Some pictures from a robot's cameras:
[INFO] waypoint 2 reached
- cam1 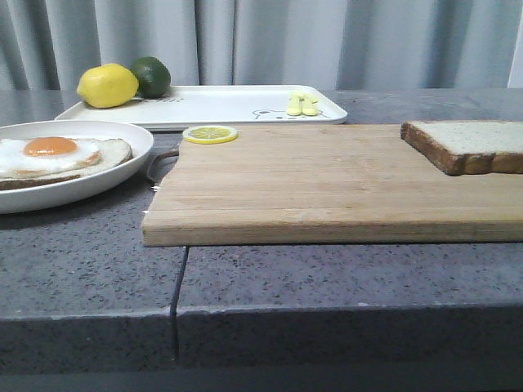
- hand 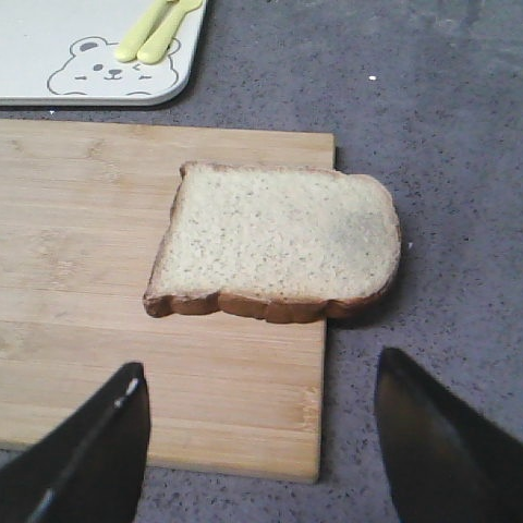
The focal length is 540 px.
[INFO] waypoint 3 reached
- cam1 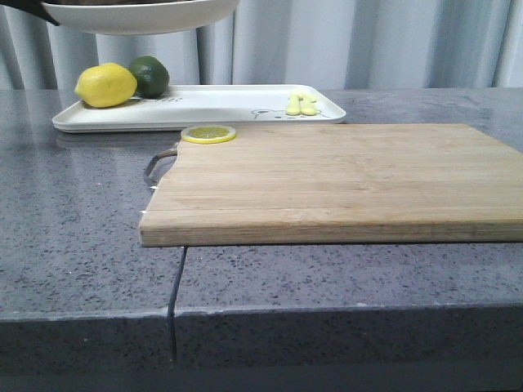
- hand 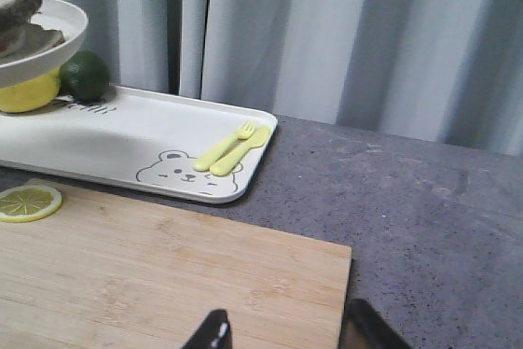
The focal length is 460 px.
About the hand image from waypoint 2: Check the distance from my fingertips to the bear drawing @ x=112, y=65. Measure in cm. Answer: Around 44cm, I'd say.
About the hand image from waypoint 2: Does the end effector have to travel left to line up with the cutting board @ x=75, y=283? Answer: yes
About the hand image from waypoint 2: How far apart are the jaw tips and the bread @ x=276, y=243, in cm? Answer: Estimated at 20cm.
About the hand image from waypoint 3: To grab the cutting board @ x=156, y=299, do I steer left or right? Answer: My answer: left.
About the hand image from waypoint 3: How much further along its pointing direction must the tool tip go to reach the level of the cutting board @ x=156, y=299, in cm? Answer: I'd say 20cm.
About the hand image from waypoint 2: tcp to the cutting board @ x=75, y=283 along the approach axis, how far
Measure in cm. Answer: Something like 19cm.
